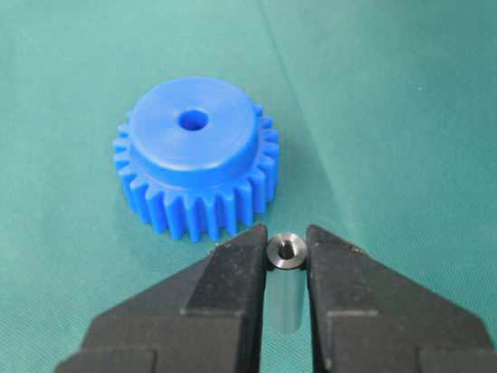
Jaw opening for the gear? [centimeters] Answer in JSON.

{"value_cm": 7.8}

